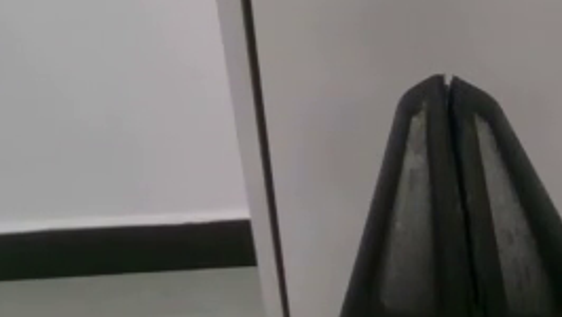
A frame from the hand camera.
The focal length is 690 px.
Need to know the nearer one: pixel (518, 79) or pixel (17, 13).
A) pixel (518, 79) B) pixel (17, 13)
A)

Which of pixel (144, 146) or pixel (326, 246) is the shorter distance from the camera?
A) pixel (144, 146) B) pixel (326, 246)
B)

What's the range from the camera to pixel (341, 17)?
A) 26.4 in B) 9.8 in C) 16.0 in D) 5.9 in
B)

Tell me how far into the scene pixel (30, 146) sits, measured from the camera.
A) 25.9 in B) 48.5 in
A)

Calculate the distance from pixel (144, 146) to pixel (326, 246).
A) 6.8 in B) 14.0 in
B)

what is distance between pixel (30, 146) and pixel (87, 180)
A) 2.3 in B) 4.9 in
A)

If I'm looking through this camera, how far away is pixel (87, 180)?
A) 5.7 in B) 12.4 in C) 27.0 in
C)

